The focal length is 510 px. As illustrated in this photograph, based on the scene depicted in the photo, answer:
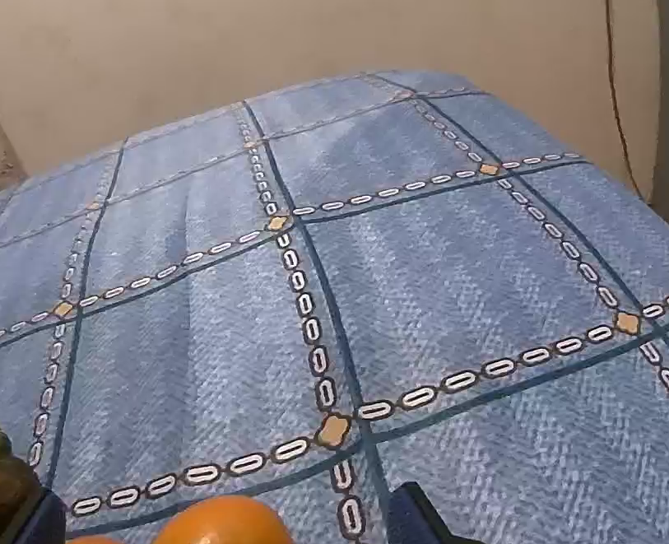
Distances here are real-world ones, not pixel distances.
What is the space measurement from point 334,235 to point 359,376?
90 millimetres

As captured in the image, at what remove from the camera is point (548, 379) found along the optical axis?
164 millimetres

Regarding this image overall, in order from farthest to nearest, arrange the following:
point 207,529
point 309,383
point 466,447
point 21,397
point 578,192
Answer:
point 578,192
point 21,397
point 309,383
point 466,447
point 207,529

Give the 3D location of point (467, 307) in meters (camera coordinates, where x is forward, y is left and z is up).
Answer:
(0.199, -0.054, -0.013)

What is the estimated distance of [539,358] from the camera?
17.2 centimetres

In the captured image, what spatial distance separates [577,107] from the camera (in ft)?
3.934

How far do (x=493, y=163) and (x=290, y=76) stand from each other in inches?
34.79

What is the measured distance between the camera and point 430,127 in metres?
0.334

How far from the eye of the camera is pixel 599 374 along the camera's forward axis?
16.2cm

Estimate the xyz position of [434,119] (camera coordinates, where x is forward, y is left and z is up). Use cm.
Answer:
(34.3, -7.4, 10.8)

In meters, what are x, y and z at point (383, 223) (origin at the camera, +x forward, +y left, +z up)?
(0.252, -0.025, 0.024)

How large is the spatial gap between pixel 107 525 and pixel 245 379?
0.252ft

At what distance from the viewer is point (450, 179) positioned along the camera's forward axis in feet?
0.907

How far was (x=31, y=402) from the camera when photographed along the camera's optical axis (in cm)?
20.1

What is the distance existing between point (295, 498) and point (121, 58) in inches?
42.44

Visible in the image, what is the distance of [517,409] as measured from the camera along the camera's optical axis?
0.156m

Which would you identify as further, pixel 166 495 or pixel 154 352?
pixel 154 352

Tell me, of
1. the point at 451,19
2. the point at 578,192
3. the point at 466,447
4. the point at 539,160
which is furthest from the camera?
the point at 451,19

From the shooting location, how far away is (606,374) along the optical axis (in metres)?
0.162

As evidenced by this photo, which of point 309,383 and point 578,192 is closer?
point 309,383

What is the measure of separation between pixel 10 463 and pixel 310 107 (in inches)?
13.79

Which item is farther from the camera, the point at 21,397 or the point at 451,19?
the point at 451,19

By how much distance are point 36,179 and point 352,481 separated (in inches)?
18.69
